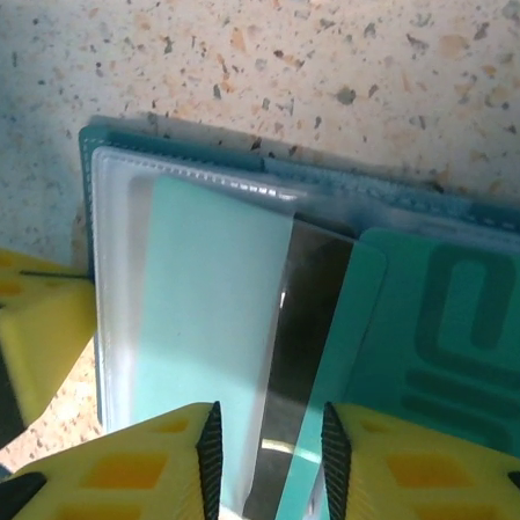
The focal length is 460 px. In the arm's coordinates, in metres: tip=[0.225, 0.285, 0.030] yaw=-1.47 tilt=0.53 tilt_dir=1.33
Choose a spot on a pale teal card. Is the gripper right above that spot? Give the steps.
Pale teal card: pixel (206, 287)
Spot straight below the gripper: (299, 394)
Offset right in the image ≈ -0.025 m
Offset up in the image ≈ 0.022 m
Image right, in the arm's axes = (cos(yaw), sin(yaw)) = (cos(-1.47), sin(-1.47)) = (0.101, -0.995)
Image up, in the arm's axes = (-sin(yaw), cos(yaw)) = (0.995, 0.101)
Move = offset right * image right + offset up * image up = -0.025 * (0.101, -0.995) + 0.022 * (0.995, 0.101) = (0.019, 0.027) m
Goal = tip + move = (0.225, 0.285) + (0.019, 0.027) = (0.244, 0.312) m
Distance to move = sqrt(0.019^2 + 0.027^2) = 0.033 m
Lined up (within 0.02 m)? 0.033 >= 0.02, so no
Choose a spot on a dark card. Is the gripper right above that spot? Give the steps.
Dark card: pixel (301, 310)
Spot straight below the gripper: (299, 394)
Offset right in the image ≈ 0.000 m
Offset up in the image ≈ 0.021 m
Image right, in the arm's axes = (cos(yaw), sin(yaw)) = (cos(-1.47), sin(-1.47)) = (0.101, -0.995)
Image up, in the arm's axes = (-sin(yaw), cos(yaw)) = (0.995, 0.101)
Move = offset right * image right + offset up * image up = 0.000 * (0.101, -0.995) + 0.021 * (0.995, 0.101) = (0.021, 0.002) m
Goal = tip + move = (0.225, 0.285) + (0.021, 0.002) = (0.246, 0.287) m
Distance to move = sqrt(0.021^2 + 0.002^2) = 0.021 m
Lined up (within 0.02 m)? 0.021 >= 0.02, so no
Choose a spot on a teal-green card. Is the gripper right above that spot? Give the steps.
Teal-green card: pixel (461, 345)
Spot straight below the gripper: (299, 394)
Offset right in the image ≈ 0.032 m
Offset up in the image ≈ 0.021 m
Image right, in the arm's axes = (cos(yaw), sin(yaw)) = (cos(-1.47), sin(-1.47)) = (0.101, -0.995)
Image up, in the arm's axes = (-sin(yaw), cos(yaw)) = (0.995, 0.101)
Move = offset right * image right + offset up * image up = 0.032 * (0.101, -0.995) + 0.021 * (0.995, 0.101) = (0.024, -0.030) m
Goal = tip + move = (0.225, 0.285) + (0.024, -0.030) = (0.249, 0.255) m
Distance to move = sqrt(0.024^2 + (-0.030)^2) = 0.038 m
Lined up (within 0.02 m)? 0.038 >= 0.02, so no
